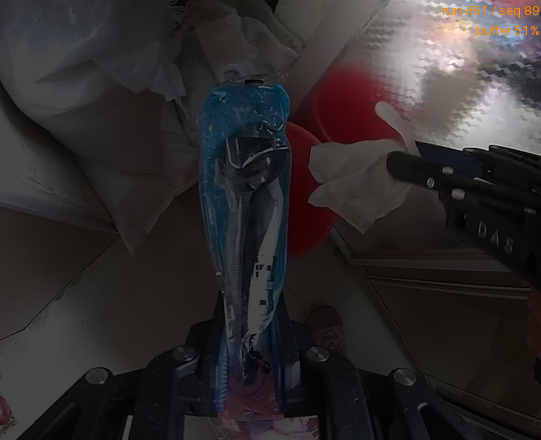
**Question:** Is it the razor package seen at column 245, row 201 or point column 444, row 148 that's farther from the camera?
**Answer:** point column 444, row 148

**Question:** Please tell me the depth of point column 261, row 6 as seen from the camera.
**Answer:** approx. 29.5 cm

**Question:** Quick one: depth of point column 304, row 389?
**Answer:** approx. 6.6 cm

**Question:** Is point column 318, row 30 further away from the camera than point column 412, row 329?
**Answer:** no

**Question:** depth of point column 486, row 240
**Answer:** approx. 8.8 cm

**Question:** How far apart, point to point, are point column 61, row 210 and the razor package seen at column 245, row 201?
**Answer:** approx. 25.4 cm

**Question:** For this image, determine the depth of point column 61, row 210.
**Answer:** approx. 24.1 cm

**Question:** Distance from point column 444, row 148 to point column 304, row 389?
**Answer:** approx. 16.7 cm

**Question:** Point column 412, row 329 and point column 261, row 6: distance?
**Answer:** approx. 71.1 cm

